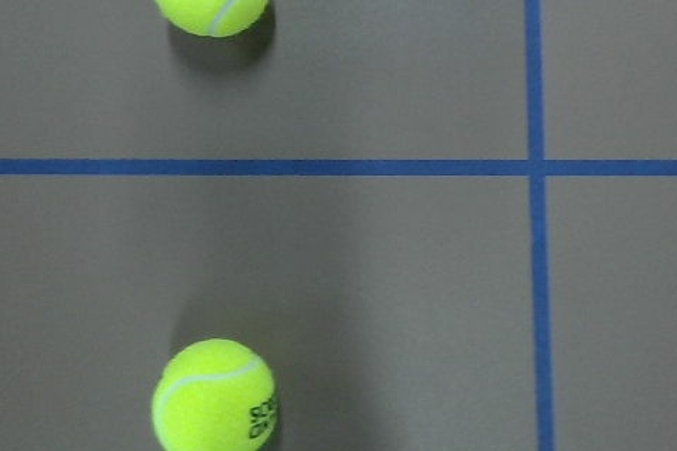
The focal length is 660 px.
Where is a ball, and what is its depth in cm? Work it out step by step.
Pixel: (214, 398)
Endpoints: (152, 404), (276, 404)
Size in the image = 276 - 152 = 124 px
True size ≈ 6.6 cm
Distance from the camera = focal length * true size / size in the image = 660 * 6.6 / 124 = 35.1 cm
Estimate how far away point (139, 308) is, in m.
0.412
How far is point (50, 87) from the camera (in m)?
0.425
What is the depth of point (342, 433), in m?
0.401
